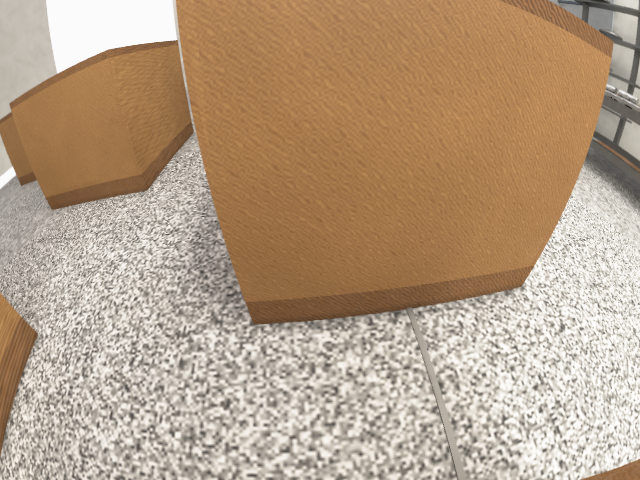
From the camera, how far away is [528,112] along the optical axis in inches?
18.20

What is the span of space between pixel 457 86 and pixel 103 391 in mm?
1224

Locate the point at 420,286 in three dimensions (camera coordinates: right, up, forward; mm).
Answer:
(300, -139, 800)

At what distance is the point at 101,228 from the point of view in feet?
4.16

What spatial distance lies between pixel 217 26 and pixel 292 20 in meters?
0.12

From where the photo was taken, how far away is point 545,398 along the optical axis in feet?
1.85

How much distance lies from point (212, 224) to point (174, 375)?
732mm

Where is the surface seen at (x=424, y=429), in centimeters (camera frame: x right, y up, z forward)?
(26.6, -48.2, 57.3)

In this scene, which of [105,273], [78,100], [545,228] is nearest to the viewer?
[545,228]

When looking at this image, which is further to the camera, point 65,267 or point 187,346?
point 65,267

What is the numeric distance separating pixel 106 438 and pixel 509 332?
4.262 feet

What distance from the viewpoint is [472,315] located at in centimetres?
83.1

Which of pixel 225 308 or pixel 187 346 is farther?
pixel 225 308

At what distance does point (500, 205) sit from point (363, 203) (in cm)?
37.9

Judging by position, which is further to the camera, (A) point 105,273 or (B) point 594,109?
(A) point 105,273

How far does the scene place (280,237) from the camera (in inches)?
24.69

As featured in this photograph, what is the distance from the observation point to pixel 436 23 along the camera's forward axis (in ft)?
1.16

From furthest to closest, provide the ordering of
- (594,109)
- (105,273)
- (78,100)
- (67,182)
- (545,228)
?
(67,182)
(78,100)
(105,273)
(545,228)
(594,109)

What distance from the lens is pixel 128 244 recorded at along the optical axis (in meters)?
1.16

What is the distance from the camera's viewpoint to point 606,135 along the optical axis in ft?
9.95

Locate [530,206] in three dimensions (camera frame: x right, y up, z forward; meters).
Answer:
(0.593, 0.094, 0.640)

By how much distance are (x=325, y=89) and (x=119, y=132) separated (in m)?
1.50

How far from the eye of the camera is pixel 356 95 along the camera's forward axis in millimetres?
440
